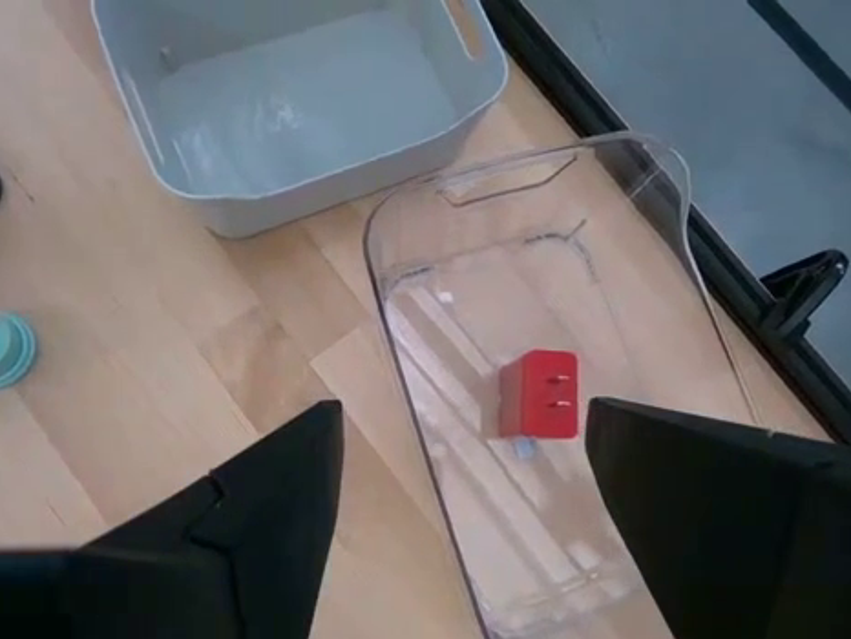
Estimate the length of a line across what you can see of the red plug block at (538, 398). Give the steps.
Actual span ≈ 4.5 cm
Edge pixels: (538, 351), (538, 437)
Span in the image = 437 − 351 = 86 px
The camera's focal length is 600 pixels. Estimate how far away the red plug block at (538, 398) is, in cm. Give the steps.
Distance = focal length × actual span ÷ span in the image = 600 × 4.5 ÷ 86 = 31.4 cm
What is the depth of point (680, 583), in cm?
7.9
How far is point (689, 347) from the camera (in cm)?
38.9
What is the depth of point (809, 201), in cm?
139.2
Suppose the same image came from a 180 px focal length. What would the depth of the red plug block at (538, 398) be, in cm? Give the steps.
Distance = focal length × actual span ÷ span in the image = 180 × 4.5 ÷ 86 = 9.4 cm
